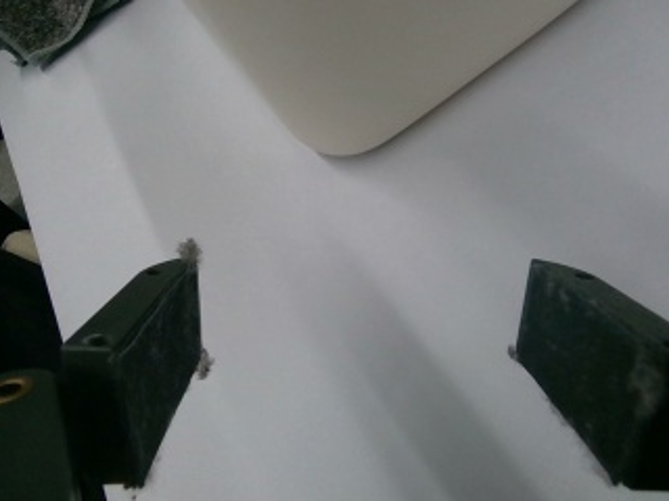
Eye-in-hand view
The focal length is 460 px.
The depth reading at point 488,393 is 161 millimetres.
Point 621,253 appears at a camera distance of 165 millimetres.
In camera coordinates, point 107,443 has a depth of 66 millimetres.
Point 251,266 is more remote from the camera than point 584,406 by 133 millimetres.
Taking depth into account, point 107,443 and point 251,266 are 151 millimetres apart.
